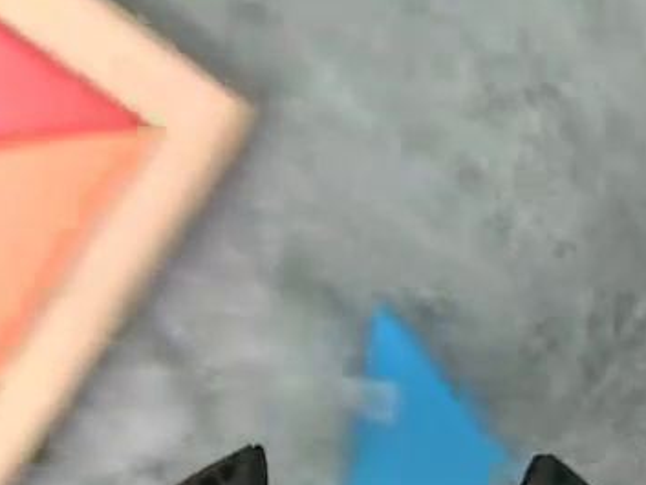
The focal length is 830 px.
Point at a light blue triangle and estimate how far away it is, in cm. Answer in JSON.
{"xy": [409, 438], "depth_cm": 14.5}
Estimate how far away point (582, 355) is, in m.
0.142
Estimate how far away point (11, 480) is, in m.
0.144
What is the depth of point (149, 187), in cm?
11.7
